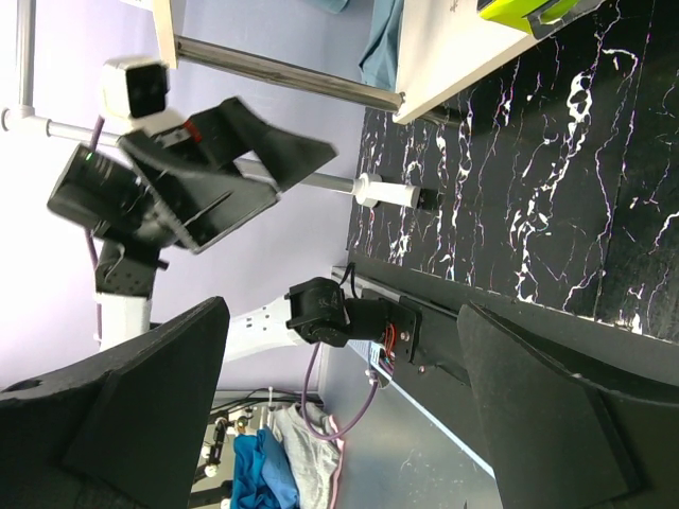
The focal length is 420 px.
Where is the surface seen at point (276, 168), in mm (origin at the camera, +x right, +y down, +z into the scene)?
(-62, -84, 383)

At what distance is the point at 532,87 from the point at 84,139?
1.929 feet

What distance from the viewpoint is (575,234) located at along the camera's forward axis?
0.34m

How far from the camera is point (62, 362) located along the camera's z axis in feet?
2.54

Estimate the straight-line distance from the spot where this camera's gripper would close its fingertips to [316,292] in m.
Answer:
0.43

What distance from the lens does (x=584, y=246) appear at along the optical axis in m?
0.33

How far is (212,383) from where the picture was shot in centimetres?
13.3

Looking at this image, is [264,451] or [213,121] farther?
[264,451]

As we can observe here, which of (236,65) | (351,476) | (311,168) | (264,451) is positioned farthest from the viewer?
(264,451)

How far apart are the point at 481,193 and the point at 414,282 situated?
0.571 feet

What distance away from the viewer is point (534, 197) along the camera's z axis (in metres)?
0.39

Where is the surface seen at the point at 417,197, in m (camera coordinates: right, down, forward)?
(0.102, -0.085, 0.576)

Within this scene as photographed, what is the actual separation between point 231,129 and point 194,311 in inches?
11.45

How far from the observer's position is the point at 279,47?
0.84m

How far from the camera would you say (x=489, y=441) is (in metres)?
0.12

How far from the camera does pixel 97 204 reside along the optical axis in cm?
36.2

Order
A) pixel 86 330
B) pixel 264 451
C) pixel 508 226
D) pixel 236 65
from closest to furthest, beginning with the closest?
pixel 508 226
pixel 236 65
pixel 86 330
pixel 264 451

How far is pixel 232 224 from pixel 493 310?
11.07 inches

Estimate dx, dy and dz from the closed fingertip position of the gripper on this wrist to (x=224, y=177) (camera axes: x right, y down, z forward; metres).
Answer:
(-0.082, -0.076, 0.141)

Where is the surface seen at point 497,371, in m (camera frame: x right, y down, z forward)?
(0.042, 0.031, 0.112)

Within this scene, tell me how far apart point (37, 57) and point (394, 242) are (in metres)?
0.68

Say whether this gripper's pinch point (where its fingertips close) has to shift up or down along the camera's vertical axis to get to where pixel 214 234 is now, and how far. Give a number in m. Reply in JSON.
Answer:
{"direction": "up", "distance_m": 0.037}

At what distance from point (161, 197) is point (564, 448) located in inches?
11.62

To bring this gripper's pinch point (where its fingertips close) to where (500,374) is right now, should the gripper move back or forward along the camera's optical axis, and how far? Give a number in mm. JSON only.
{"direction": "back", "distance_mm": 39}

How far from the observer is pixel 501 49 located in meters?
0.35

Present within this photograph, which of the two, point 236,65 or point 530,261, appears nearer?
point 530,261

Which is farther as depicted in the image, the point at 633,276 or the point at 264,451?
the point at 264,451
